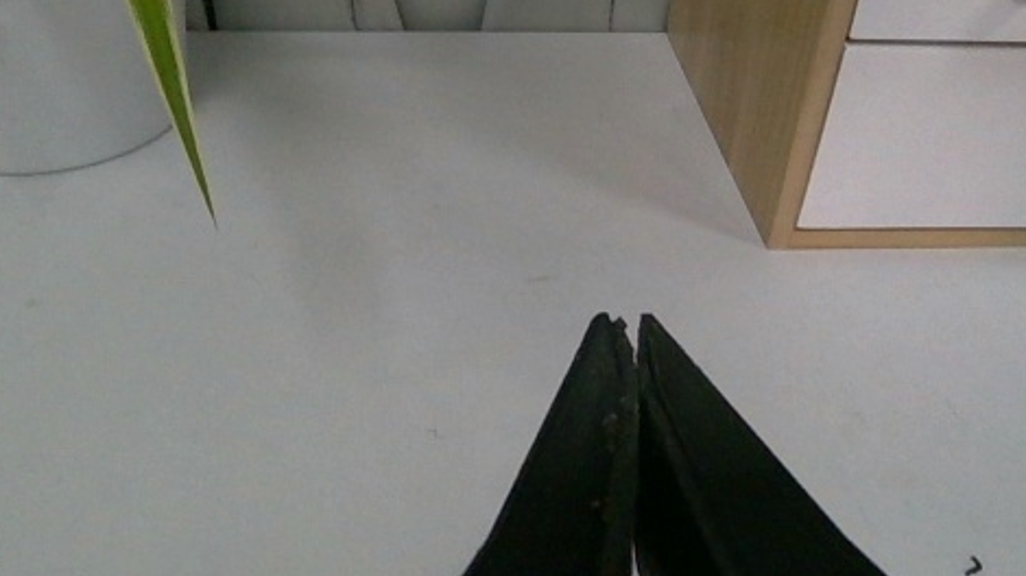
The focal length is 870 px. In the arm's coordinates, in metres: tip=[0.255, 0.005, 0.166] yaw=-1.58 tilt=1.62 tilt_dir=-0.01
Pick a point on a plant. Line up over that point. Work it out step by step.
Plant: pixel (16, 25)
Spot straight below the gripper: below the picture
Offset right in the picture ~ -0.248 m
Offset up in the picture ~ 0.311 m
Picture right, in the arm's axes = (cos(yaw), sin(yaw)) = (cos(-1.58), sin(-1.58)) = (-0.009, -1.000)
Picture up, in the arm's axes = (-sin(yaw), cos(yaw)) = (1.000, -0.009)
Move = offset right * picture right + offset up * picture up = -0.248 * (-0.009, -1.000) + 0.311 * (1.000, -0.009) = (0.313, 0.245) m
Target = tip + move = (0.255, 0.005) + (0.313, 0.245) = (0.568, 0.250) m
Distance to move = sqrt(0.313**2 + 0.245**2) = 0.397 m
Lined up before the move (within 0.02 m)? 0.397 >= 0.02, so no
